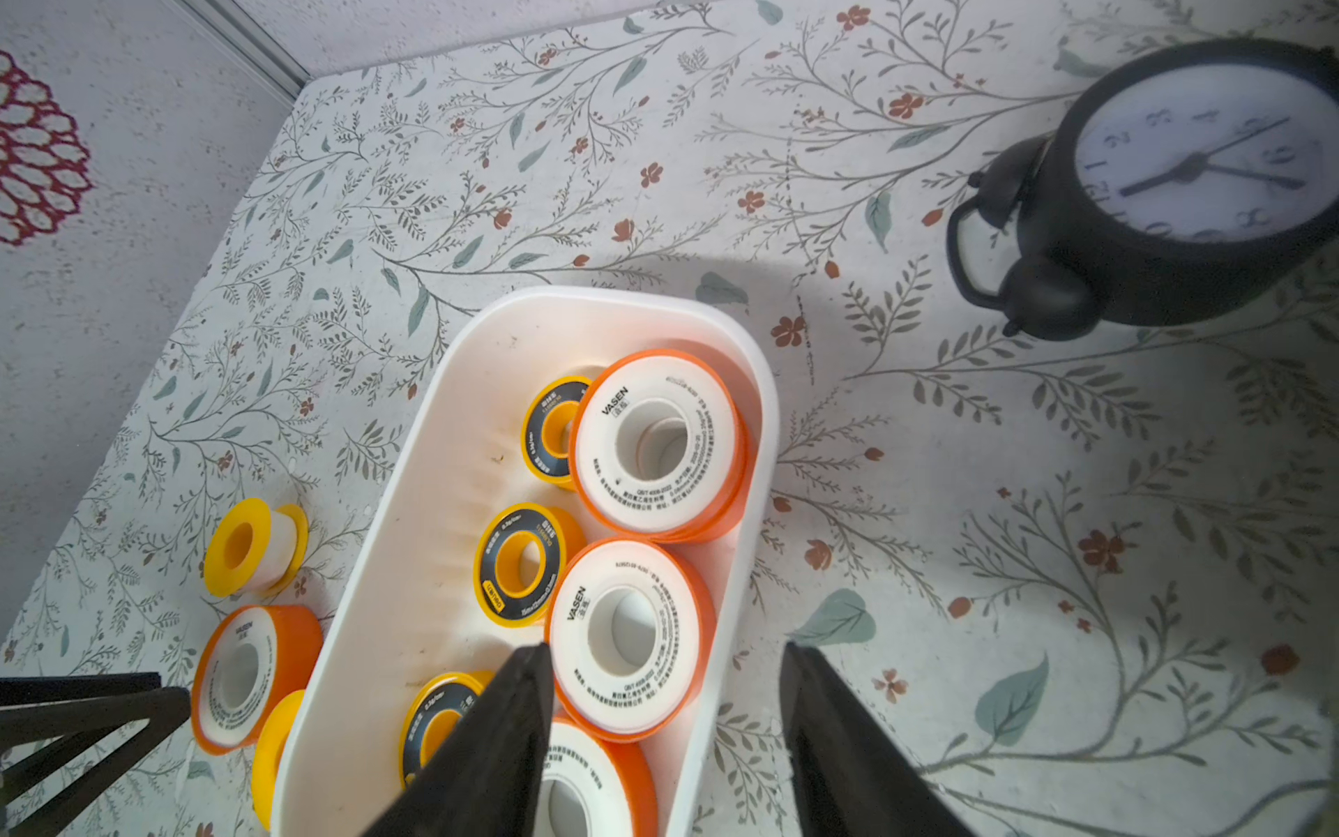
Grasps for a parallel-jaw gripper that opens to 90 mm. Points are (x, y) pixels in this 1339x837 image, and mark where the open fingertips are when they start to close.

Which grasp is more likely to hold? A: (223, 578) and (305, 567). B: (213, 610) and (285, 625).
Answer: A

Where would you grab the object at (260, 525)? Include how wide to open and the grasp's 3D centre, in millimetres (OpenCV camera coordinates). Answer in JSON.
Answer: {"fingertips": [[248, 614], [286, 488]], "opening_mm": 78, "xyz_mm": [-270, 89, 319]}

